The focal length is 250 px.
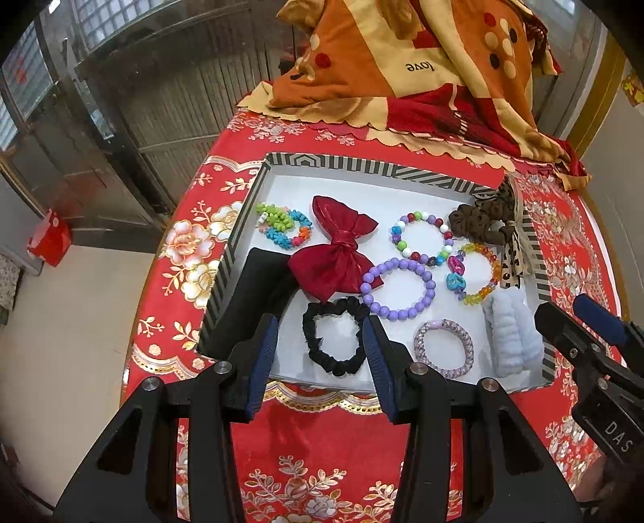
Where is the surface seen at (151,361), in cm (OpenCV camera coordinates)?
(-16.3, 9.6, 18.7)

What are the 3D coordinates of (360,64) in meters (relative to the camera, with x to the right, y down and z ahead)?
(0.072, -0.342, 0.323)

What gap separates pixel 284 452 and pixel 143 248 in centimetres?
147.2

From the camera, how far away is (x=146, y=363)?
185 millimetres

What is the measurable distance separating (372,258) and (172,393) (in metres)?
0.206

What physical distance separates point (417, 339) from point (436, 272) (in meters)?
0.074

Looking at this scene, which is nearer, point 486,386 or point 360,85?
point 486,386

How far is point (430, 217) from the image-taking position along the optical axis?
252mm

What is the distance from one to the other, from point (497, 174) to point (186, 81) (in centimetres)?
81.7

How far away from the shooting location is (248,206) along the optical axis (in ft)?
0.778

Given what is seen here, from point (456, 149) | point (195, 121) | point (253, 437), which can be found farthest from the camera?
point (195, 121)

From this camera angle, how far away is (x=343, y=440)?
0.166m

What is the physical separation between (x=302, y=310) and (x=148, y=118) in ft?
2.989

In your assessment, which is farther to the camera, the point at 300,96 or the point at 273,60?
the point at 273,60

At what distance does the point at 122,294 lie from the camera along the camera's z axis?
1.093 metres

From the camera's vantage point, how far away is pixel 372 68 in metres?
0.327

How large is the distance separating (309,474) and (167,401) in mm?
163

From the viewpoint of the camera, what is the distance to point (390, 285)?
0.224 m

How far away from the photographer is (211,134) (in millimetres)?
707

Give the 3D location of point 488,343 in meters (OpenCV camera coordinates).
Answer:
(0.166, 0.079, 0.192)

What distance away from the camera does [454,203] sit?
10.55 inches

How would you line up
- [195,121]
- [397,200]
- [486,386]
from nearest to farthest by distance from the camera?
1. [486,386]
2. [397,200]
3. [195,121]

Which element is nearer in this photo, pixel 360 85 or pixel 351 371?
pixel 351 371
